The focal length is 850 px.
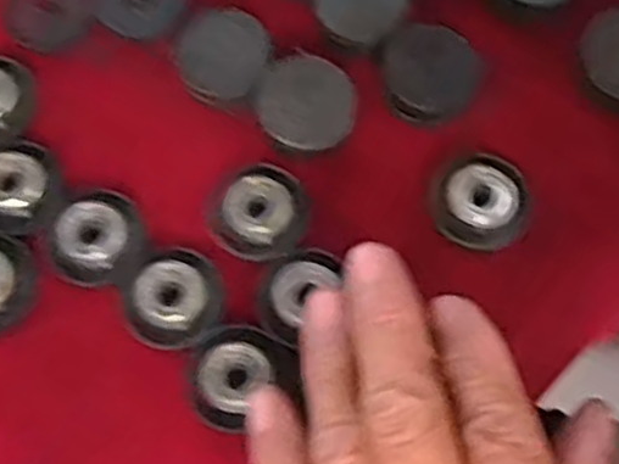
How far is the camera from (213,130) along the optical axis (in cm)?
30.5

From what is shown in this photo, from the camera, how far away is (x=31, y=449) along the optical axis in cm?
26.6

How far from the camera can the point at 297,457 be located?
232 mm

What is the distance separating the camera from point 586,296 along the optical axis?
29.6cm

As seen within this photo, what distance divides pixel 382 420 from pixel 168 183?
5.06 inches

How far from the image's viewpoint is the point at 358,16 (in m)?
0.301

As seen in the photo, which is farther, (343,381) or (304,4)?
(304,4)

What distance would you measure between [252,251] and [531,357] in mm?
100

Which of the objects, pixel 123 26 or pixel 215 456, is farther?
pixel 123 26

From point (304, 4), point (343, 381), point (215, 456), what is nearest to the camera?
point (343, 381)

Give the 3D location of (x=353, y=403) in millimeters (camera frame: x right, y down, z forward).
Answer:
(12, 45, 224)

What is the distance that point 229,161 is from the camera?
303 mm

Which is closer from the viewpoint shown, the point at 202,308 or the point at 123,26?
the point at 202,308

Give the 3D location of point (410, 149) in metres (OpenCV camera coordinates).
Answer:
(0.035, -0.029, 0.301)

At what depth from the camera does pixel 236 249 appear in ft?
0.942

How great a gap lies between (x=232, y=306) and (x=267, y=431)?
0.202ft

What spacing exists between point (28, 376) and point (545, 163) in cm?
18.9

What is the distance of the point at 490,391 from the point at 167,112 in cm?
15.4

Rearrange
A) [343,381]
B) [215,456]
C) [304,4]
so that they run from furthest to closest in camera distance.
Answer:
[304,4] → [215,456] → [343,381]

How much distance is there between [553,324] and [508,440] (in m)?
0.086

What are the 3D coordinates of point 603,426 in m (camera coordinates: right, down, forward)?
(0.085, 0.056, 0.247)

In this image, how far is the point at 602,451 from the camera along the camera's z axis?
24.2 cm

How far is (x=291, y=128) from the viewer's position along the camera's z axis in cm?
29.0
